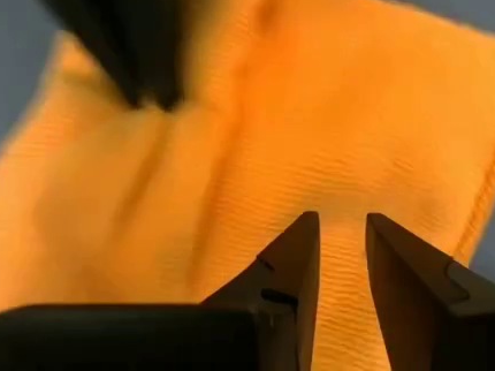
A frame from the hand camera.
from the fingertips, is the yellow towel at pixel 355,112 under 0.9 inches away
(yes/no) no
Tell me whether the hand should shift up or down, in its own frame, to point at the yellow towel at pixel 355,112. up
